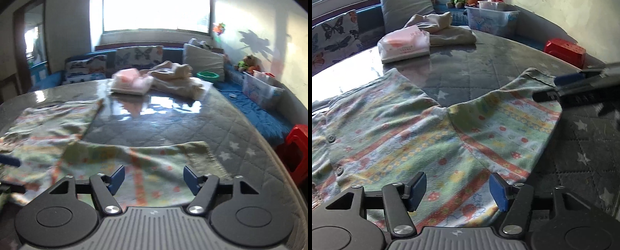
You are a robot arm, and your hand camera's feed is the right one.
Please tell me the depth of the tabletop at (x=482, y=67) as seen from the camera.
38.1 cm.
Please tell me the depth of the pink tissue pack at (x=404, y=43) as seen from the camera.
39.5 cm.
Please tell me the depth of the patterned baby garment at (x=396, y=134) as seen from the camera.
23.2 cm.
Please tell me the depth of the spot at pixel (x=321, y=165) as seen from the camera.
19.0 cm.
Please tell me the depth of the spot at pixel (x=604, y=143) as seen from the camera.
23.2 cm.
Please tell me the depth of the spot at pixel (x=434, y=95) as seen from the camera.
30.2 cm.
Estimate how far from the lens the spot at pixel (x=335, y=137) is.
22.8 cm.
Which is at a greater distance from the camera, the spot at pixel (x=428, y=102) or the spot at pixel (x=548, y=155)?
The spot at pixel (x=428, y=102).
